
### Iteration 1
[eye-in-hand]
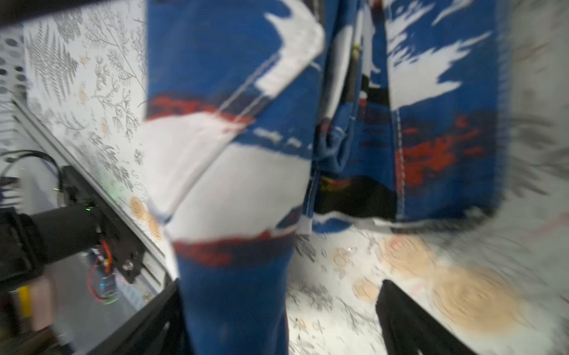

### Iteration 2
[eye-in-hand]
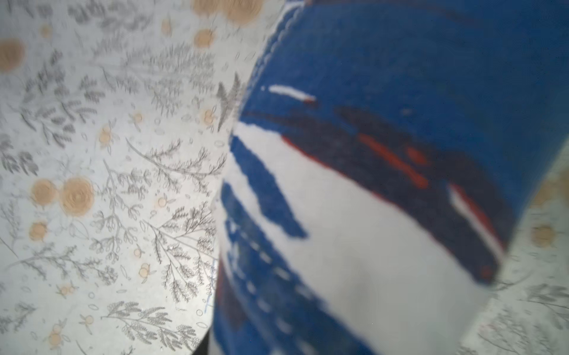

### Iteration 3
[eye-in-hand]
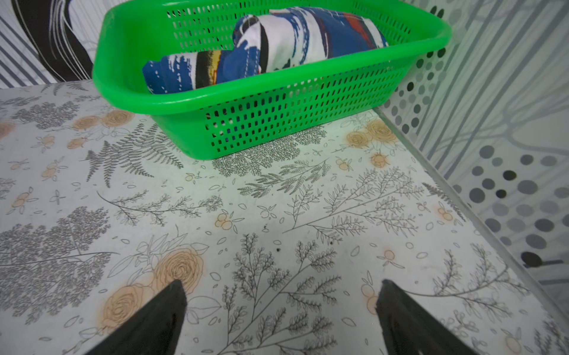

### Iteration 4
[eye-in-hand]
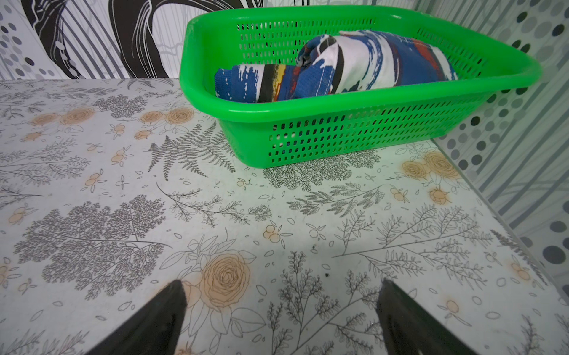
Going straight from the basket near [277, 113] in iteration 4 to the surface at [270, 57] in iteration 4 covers 26cm.
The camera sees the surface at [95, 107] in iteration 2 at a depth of 22cm.
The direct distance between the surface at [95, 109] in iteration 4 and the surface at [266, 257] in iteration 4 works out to 34cm.
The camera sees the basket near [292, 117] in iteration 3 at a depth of 23cm.
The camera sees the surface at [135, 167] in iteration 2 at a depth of 22cm.
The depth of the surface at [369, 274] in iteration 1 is 14cm.
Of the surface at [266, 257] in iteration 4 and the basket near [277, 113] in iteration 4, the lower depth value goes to the basket near [277, 113] in iteration 4.
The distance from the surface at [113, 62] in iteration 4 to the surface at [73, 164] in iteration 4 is 26cm.
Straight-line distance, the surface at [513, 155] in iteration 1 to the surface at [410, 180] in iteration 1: 5cm.
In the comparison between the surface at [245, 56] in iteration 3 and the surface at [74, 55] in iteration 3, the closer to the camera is the surface at [245, 56] in iteration 3.
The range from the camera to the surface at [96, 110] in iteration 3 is 29cm.
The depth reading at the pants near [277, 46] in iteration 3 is 18cm.
